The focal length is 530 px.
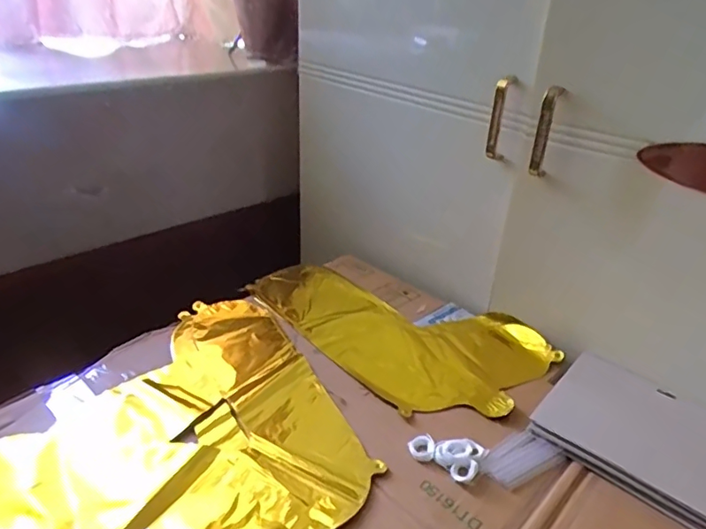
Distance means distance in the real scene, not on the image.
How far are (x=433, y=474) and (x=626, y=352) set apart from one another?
1.087 feet

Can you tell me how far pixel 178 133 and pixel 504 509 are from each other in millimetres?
814

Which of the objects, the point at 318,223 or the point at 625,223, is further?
the point at 318,223

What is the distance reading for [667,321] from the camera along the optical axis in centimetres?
64.4

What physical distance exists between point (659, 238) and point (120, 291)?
3.120 ft

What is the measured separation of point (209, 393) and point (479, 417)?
30.3 cm

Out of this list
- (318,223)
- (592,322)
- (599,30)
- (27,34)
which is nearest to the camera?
(599,30)

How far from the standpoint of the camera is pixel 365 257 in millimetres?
1283

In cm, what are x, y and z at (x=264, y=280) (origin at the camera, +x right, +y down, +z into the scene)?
(-13.8, 2.6, 82.5)

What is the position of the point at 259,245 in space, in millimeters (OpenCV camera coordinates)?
(-215, -44, 1212)

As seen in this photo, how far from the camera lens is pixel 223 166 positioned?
3.765 feet

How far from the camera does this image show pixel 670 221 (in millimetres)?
616

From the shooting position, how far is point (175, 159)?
1010mm

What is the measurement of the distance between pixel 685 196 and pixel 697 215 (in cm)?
2.6

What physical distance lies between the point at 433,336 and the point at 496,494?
25.0 cm

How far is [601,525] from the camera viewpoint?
1.563 ft

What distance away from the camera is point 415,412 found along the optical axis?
0.58 metres

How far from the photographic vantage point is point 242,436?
535 mm

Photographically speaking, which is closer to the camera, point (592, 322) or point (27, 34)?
point (592, 322)

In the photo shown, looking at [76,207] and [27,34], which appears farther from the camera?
[27,34]

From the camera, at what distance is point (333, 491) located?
0.48 m

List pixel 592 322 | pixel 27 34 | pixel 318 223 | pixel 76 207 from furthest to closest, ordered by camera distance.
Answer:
pixel 27 34, pixel 318 223, pixel 76 207, pixel 592 322

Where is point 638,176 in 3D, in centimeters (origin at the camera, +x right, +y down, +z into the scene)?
(33.4, -10.3, 61.5)
